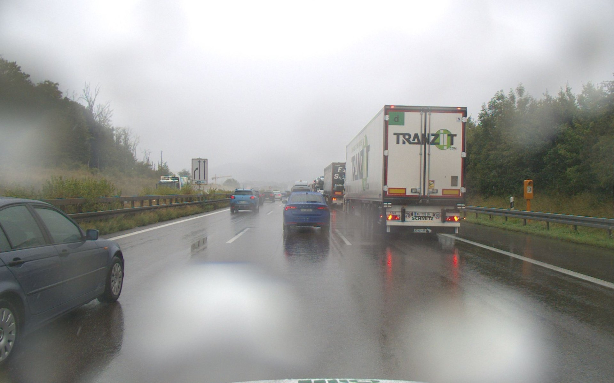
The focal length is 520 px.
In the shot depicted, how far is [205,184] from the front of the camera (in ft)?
136

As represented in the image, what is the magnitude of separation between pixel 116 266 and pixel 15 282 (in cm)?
247

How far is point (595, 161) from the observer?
75.8 feet

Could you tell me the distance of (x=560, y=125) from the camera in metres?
25.6

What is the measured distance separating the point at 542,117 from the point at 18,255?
28247 millimetres

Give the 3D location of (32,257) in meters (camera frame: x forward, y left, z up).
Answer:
(4.71, 2.55, -0.60)

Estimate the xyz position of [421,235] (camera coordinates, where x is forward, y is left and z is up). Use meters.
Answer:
(40.12, -8.51, -3.48)

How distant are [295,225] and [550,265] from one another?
9.49 m

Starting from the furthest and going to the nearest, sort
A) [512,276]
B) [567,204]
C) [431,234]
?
[431,234] > [567,204] > [512,276]

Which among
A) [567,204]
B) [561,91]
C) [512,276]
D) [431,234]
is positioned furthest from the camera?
[431,234]

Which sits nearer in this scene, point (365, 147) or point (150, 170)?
point (365, 147)

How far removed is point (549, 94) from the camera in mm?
28569

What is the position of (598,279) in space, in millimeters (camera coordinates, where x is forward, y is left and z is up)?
(9154, -5084, -1544)

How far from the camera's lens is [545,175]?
2904 cm

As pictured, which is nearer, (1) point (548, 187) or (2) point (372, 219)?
(2) point (372, 219)

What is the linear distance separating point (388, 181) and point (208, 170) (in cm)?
2756

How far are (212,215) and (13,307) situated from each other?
124ft

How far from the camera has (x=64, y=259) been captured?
5.32 m

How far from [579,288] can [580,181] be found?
753 inches

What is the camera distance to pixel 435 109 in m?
15.9

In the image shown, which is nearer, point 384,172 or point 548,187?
point 384,172

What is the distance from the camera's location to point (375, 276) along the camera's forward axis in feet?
51.9

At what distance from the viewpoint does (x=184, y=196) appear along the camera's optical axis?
41.3 m
